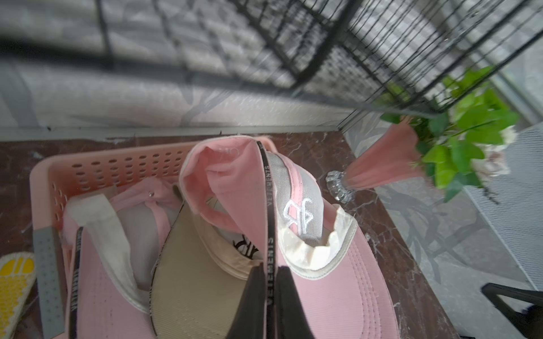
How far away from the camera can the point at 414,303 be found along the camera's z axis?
498 mm

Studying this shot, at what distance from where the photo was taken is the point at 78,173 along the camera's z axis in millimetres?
207

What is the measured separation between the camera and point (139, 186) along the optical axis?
0.795 feet

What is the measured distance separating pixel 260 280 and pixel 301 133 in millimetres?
526

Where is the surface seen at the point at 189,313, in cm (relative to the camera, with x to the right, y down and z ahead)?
(-7.0, 11.7, 16.4)

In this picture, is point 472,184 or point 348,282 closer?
point 348,282

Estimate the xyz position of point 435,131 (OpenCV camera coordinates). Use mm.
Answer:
(242, -51, 278)

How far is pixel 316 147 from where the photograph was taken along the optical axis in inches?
23.09

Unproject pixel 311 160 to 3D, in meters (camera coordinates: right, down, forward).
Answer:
(0.118, -0.022, 0.543)

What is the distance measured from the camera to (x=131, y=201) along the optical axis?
0.224m

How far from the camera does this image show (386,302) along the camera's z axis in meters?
0.168

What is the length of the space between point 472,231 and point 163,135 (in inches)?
32.62

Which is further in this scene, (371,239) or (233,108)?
(371,239)

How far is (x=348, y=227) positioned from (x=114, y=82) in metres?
0.351

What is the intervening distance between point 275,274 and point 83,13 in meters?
0.296

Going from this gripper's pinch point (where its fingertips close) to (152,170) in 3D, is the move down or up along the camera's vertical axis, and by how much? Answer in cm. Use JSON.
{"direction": "up", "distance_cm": 4.8}

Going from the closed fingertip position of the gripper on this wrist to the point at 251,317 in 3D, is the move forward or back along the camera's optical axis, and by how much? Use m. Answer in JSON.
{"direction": "back", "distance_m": 0.033}

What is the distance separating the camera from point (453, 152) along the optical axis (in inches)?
10.28

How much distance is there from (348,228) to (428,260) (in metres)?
0.641

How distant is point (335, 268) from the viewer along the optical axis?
180 millimetres

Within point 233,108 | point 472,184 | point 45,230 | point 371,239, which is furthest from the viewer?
point 371,239

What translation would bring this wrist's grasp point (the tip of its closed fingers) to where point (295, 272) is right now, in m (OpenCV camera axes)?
(0.019, 0.023, 0.050)

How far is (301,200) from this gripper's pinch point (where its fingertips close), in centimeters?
8.3

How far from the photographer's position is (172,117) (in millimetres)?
358

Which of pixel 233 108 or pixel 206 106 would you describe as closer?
pixel 206 106

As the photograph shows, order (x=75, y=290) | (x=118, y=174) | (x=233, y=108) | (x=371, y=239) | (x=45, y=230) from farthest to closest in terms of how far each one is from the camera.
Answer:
(x=371, y=239) > (x=233, y=108) > (x=118, y=174) > (x=45, y=230) > (x=75, y=290)

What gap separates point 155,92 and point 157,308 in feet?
0.922
